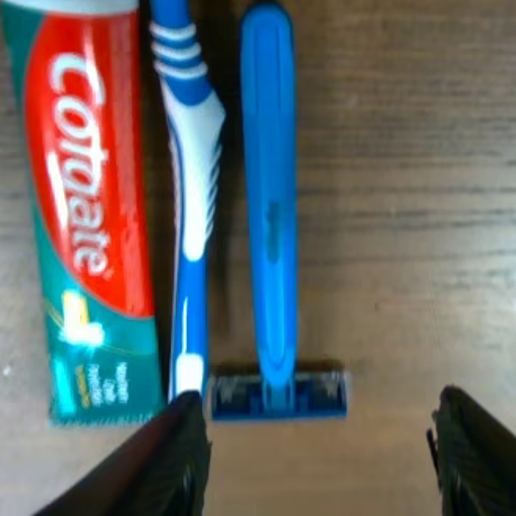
Operator here: in the gripper camera, should I jog up or down to aim at the blue-and-white toothbrush @ (x=193, y=109)?
=> up
How far left or right should I steer the arm to line up with the blue-and-white toothbrush @ (x=193, y=109)? No need to be exact.
=> left by 25 millimeters
Depth estimate for the blue-and-white toothbrush @ (x=193, y=109), please. No need to be exact.
=> ~100 millimeters
